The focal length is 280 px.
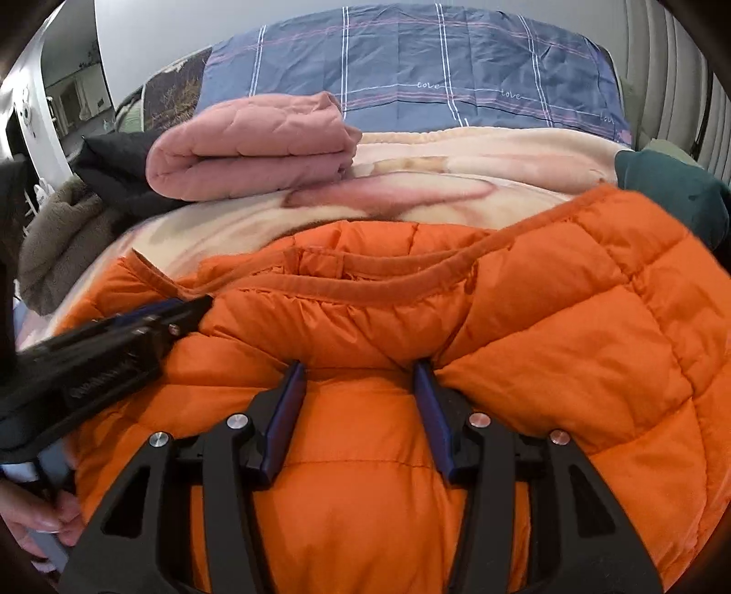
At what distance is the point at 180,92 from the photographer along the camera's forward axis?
731 mm

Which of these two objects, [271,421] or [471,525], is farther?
[271,421]

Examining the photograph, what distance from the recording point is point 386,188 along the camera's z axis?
22.2 centimetres

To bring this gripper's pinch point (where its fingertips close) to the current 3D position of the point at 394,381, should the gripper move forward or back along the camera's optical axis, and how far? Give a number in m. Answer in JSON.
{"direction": "back", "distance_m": 0.020}

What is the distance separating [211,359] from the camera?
0.100 m

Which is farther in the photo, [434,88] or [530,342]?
[434,88]

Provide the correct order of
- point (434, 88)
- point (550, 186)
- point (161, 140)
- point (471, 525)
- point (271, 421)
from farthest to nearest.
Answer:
1. point (434, 88)
2. point (550, 186)
3. point (161, 140)
4. point (271, 421)
5. point (471, 525)

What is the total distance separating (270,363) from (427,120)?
696mm

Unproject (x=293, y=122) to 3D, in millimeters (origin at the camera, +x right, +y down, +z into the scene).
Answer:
(-63, -160, 217)

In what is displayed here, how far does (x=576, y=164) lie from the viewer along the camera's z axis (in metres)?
0.334

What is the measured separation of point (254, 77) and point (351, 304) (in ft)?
3.297

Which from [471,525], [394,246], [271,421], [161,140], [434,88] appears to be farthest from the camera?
[434,88]

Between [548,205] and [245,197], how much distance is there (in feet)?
0.919

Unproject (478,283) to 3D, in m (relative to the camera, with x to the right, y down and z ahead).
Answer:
(0.044, -0.005, 0.102)

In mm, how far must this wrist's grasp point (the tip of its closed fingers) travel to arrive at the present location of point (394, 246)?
62

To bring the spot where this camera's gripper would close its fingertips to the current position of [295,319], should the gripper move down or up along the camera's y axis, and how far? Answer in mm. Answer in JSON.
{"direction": "up", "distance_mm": 28}

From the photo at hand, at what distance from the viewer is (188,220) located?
9.42 inches

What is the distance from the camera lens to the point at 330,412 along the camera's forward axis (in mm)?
94

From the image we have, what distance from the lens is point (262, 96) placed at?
0.244 meters

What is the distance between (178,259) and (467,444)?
0.236m

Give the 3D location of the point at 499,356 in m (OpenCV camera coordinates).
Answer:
(0.048, 0.021, 0.090)

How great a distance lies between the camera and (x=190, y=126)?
0.643 feet

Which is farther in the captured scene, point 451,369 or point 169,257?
point 169,257

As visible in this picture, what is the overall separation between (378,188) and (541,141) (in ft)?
1.298

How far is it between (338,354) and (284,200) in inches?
6.65

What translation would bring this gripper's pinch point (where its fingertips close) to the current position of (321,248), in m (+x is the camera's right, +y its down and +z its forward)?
(-0.021, -0.060, 0.000)

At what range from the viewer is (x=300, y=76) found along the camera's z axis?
0.673m
